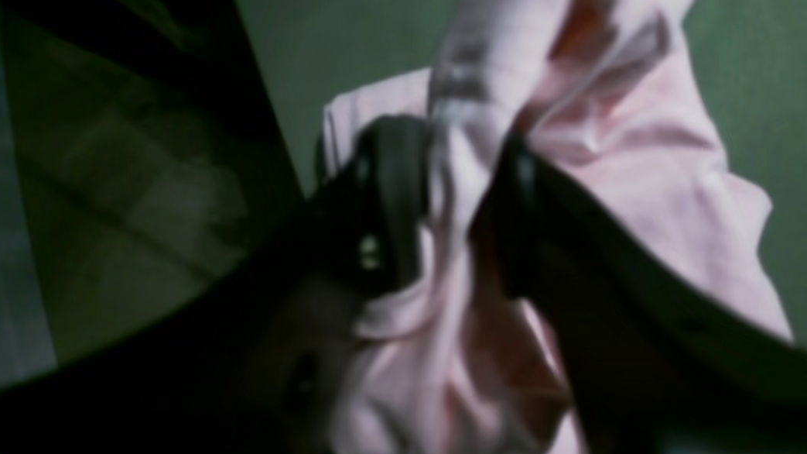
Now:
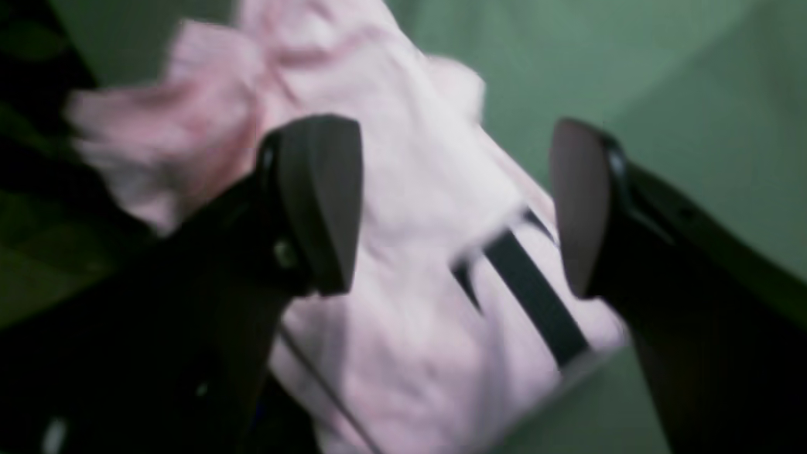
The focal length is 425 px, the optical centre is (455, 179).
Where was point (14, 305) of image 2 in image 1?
[126, 173]
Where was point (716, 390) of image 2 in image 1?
on the gripper
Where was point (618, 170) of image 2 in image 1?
on the gripper
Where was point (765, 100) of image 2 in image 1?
out of view
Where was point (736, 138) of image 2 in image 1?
out of view
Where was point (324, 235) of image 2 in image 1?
on the gripper
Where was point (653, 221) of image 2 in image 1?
on the gripper
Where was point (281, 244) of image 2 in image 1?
on the gripper
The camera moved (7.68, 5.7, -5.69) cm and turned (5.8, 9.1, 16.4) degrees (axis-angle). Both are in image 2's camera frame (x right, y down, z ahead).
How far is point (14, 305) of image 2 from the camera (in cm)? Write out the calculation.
Same point in image 1: (126, 173)
Lens distortion: too large to triangulate
Estimated depth ≈ 102.8 cm
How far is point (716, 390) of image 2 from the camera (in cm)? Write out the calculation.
Same point in image 1: it moves with the camera, so can't triangulate
Estimated depth ≈ 6.2 cm
